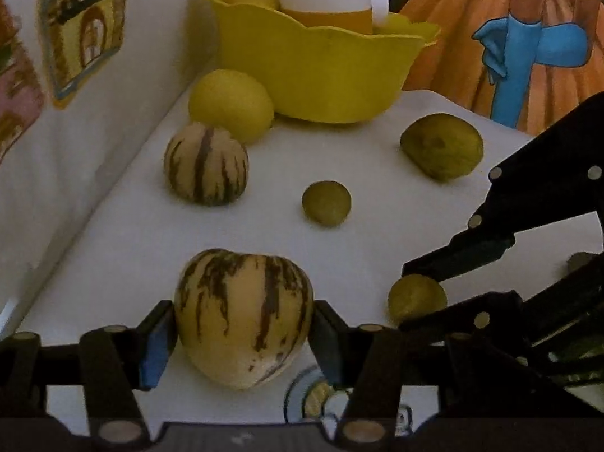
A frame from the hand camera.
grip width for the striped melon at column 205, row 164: 5cm
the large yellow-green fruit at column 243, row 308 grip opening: 5cm
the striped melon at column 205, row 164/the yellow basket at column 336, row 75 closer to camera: the striped melon
